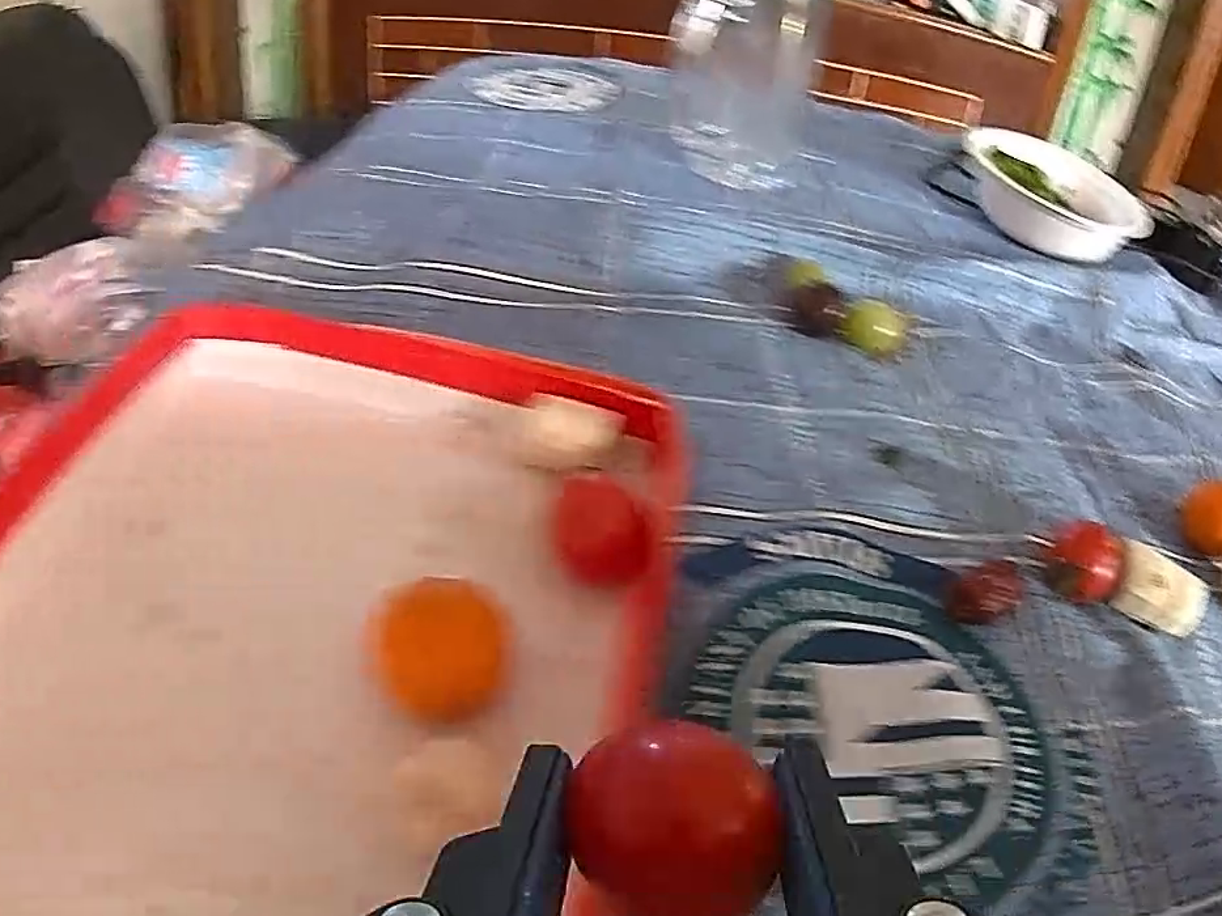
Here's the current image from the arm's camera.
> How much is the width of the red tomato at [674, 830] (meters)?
0.027 m
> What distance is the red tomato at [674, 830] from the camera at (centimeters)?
9.8 cm
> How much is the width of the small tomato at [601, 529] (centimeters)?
2.9 cm
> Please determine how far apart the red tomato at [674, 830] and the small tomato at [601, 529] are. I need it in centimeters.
13.7 cm
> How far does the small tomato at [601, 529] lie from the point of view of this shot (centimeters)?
22.6 cm
